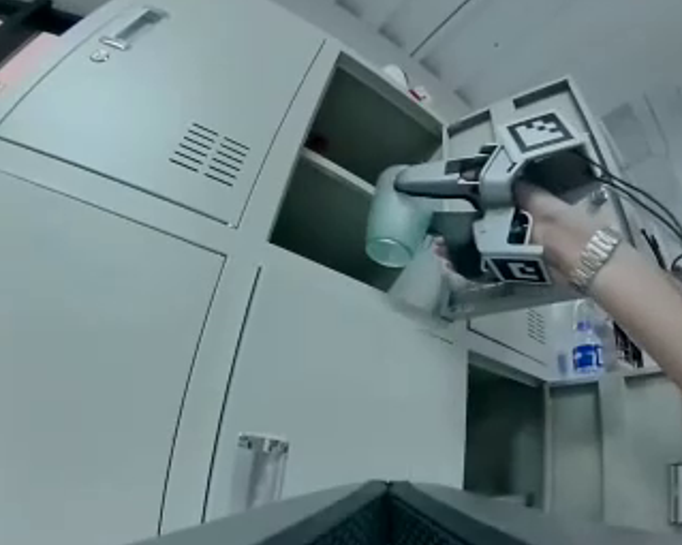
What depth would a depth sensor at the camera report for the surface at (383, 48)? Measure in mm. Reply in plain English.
1402 millimeters, roughly.
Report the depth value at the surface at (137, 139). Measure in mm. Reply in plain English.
About 287 millimeters.
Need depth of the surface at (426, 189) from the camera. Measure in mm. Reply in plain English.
The camera is 321 millimeters from the surface at (426, 189).
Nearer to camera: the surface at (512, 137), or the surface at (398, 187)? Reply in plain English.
Going with the surface at (512, 137).
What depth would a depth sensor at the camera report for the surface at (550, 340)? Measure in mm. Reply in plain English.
It's 557 millimeters away.
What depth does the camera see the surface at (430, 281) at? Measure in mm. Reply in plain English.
About 493 millimeters from the camera.
